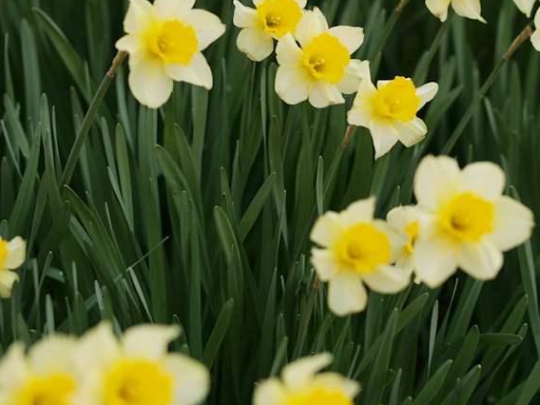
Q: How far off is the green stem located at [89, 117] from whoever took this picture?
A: ~47 in
